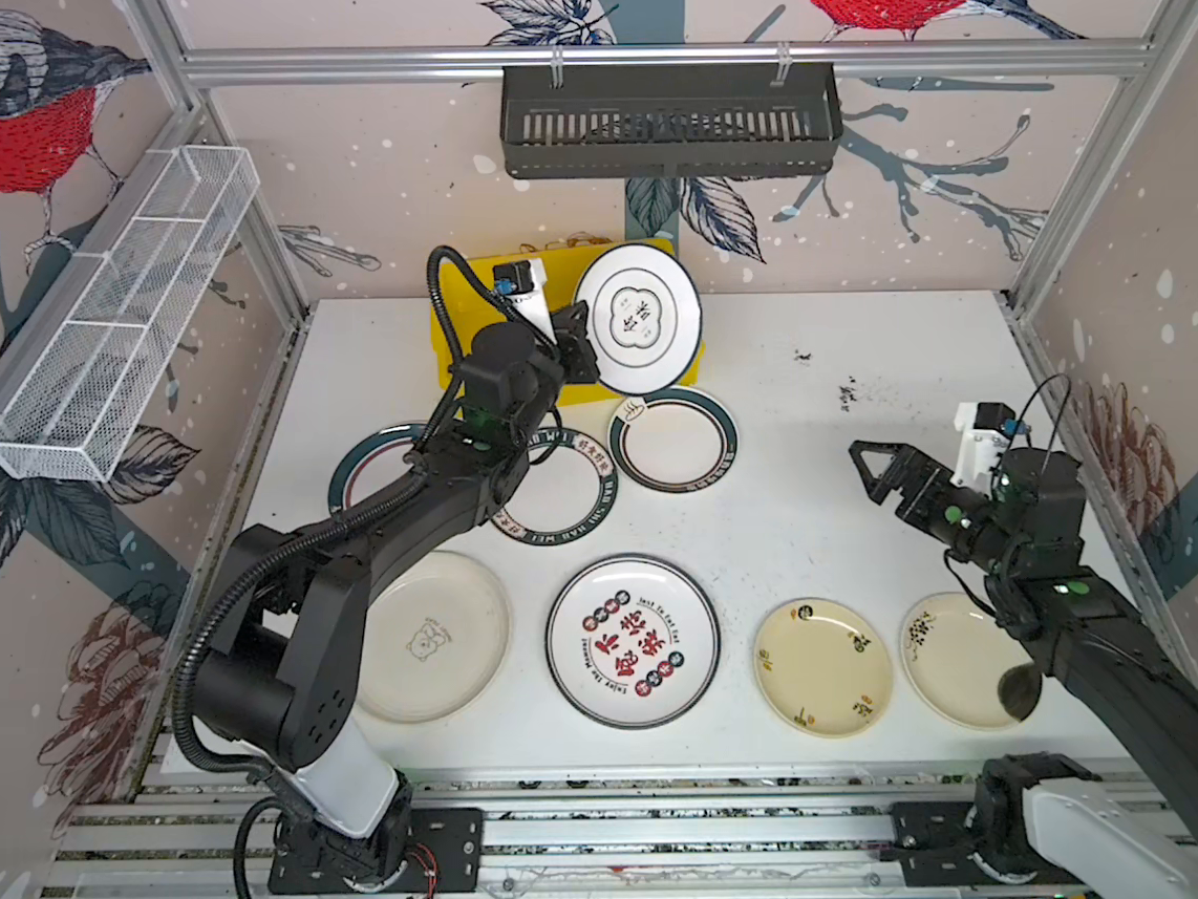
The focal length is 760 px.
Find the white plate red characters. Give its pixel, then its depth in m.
(633, 641), 0.878 m
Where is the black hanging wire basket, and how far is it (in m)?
(782, 118), 0.979 m
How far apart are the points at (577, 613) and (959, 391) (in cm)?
65.3
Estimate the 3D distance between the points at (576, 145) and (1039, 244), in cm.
74.9
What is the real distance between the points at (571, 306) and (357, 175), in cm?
48.4
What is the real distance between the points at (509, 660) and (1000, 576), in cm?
51.7
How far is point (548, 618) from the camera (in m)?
0.880
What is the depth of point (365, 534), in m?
0.523
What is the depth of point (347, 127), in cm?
104.3
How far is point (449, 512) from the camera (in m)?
0.613
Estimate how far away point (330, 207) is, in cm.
116.0
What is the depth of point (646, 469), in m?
1.030
